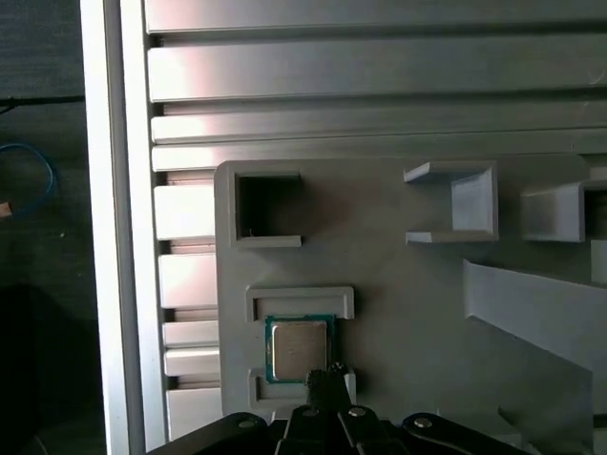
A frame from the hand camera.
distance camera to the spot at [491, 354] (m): 0.219
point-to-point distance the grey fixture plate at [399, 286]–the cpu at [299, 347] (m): 0.067
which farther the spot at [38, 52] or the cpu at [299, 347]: spot at [38, 52]
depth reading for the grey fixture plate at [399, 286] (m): 0.217
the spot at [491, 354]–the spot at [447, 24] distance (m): 0.196
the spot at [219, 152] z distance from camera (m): 0.221
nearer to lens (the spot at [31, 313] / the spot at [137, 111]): spot at [137, 111]
